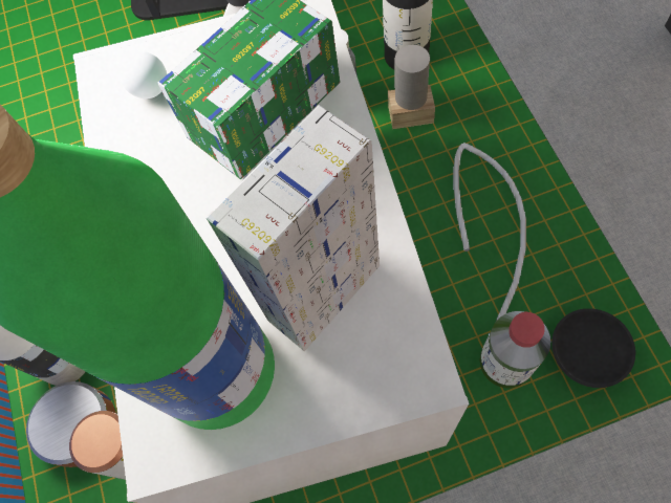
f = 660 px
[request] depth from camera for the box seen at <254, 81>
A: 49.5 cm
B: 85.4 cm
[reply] A: 49.5 cm
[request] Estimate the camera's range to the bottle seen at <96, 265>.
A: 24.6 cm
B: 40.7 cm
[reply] A: 24.6 cm
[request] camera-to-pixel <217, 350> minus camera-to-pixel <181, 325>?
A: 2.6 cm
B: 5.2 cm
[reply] B: 5.2 cm
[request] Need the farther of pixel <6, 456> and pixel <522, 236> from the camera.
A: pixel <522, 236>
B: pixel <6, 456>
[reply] B: pixel <6, 456>
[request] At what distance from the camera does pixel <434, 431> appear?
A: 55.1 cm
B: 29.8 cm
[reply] A: 55.1 cm
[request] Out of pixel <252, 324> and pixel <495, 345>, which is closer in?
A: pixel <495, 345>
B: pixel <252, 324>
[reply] B: pixel <252, 324>
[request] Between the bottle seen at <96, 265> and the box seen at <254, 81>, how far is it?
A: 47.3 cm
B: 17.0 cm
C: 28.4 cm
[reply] C: 28.4 cm
